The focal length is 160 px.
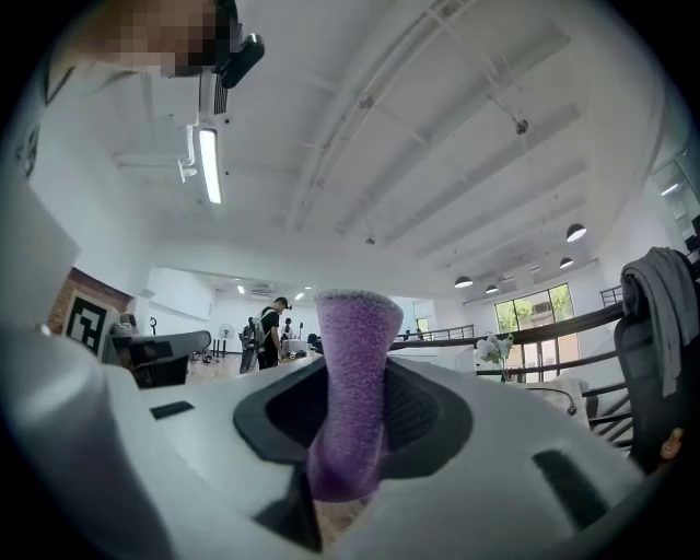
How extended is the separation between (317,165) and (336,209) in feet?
3.549

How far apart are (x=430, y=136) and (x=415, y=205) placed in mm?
1359

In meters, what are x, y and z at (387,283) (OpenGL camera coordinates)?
(1.051, -0.215, -4.438)

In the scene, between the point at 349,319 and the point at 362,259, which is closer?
the point at 349,319

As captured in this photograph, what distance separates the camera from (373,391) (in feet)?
0.272

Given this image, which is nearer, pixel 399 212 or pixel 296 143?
pixel 296 143

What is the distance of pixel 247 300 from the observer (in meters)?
5.867

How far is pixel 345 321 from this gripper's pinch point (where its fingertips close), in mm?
34

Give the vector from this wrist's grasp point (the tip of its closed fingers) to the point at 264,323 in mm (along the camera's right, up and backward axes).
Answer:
(-1235, -635, -2079)

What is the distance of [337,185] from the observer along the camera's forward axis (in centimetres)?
254.2

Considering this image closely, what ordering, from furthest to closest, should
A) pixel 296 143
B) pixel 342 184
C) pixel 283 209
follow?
pixel 283 209, pixel 342 184, pixel 296 143

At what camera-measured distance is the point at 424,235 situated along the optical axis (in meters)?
3.719

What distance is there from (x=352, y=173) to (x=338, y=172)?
0.734 ft

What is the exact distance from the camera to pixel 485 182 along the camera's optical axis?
6.897 ft

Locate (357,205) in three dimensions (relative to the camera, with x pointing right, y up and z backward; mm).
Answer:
(146, 1370, -3017)

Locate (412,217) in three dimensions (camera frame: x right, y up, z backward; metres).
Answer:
(1.343, 1.250, -3.245)

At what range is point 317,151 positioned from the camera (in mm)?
1863

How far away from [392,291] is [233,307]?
600.9cm

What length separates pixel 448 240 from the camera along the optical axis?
3523mm

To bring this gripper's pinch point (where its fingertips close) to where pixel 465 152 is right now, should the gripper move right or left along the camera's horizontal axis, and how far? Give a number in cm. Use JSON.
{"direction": "right", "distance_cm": 170.6}

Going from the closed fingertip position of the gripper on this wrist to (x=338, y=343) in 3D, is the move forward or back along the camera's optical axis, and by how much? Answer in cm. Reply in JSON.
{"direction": "back", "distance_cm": 1.9}

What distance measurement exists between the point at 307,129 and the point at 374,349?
2.431 meters

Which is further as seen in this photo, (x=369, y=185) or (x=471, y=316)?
(x=471, y=316)

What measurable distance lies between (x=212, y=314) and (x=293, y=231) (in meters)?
5.165

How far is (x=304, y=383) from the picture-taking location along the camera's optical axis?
0.072 meters

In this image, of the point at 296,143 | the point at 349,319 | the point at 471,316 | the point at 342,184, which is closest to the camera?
the point at 349,319

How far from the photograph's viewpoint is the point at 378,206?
3002 millimetres
